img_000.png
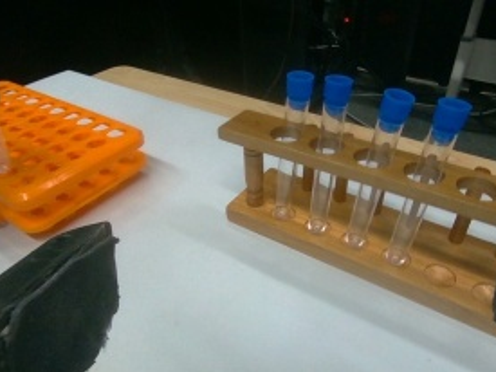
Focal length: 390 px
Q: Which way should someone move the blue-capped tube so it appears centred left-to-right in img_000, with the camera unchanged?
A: left
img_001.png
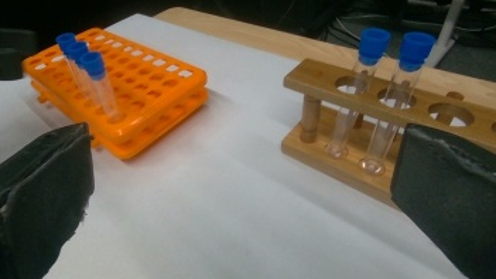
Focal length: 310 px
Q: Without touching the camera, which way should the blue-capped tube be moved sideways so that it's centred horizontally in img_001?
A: right
